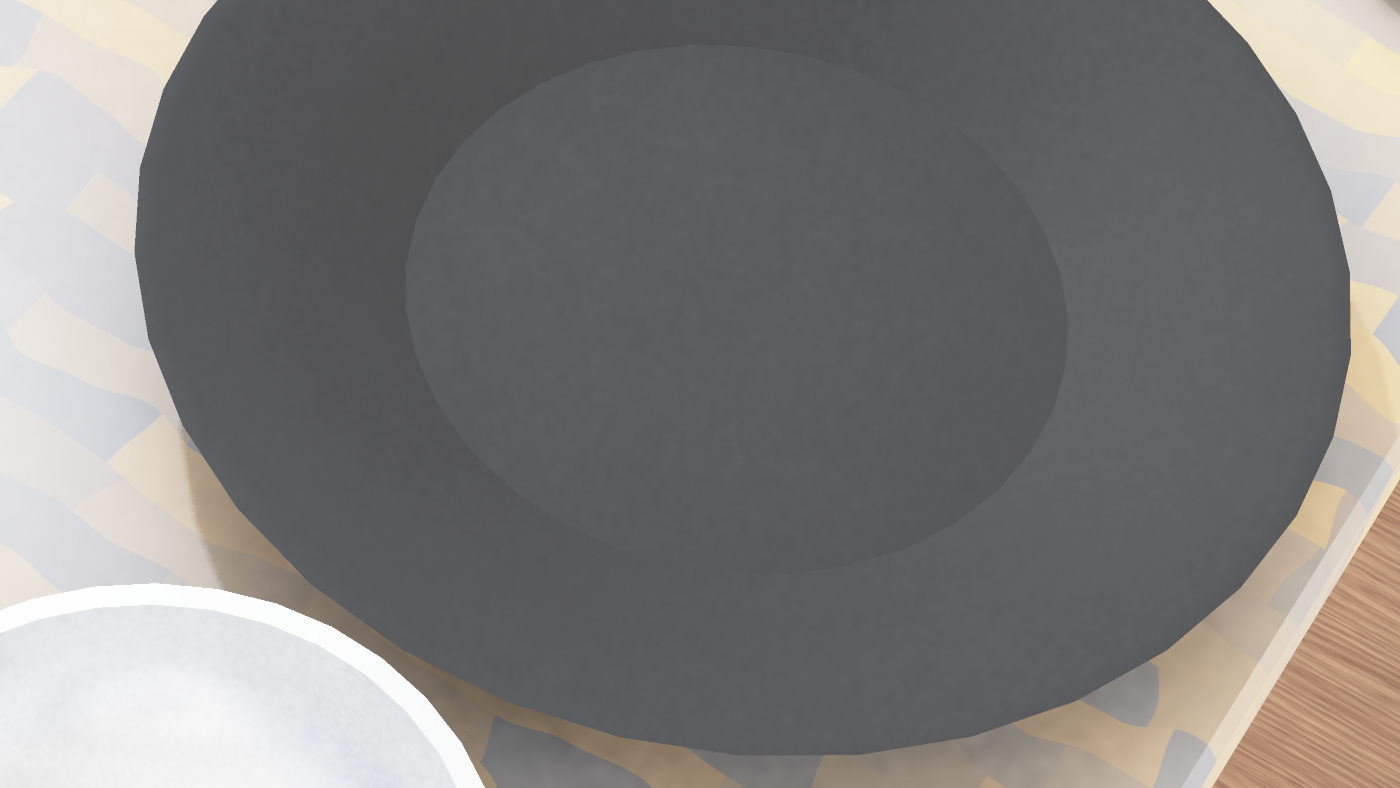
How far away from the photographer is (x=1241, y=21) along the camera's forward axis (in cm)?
47.7

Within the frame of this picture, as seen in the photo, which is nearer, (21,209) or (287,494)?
(287,494)

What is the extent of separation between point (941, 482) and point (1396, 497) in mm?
957

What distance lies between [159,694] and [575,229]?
3.85 inches

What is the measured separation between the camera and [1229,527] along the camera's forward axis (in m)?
0.40

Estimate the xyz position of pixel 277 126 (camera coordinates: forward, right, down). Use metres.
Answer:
(0.427, -0.059, -0.038)

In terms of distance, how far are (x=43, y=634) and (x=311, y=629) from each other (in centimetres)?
3.2

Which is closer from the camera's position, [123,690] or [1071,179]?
[123,690]

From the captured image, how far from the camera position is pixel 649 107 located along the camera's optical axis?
1.474 ft

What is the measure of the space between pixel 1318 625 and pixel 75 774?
3.202ft

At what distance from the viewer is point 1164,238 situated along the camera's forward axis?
1.428 feet

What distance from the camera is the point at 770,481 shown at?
0.41 meters

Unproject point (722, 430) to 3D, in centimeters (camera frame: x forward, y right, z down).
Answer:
(41.6, 0.3, 0.5)

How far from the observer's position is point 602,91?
0.45 metres

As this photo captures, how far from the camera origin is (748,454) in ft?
1.36

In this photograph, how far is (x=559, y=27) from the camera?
0.45 metres

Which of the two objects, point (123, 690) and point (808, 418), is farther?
point (808, 418)
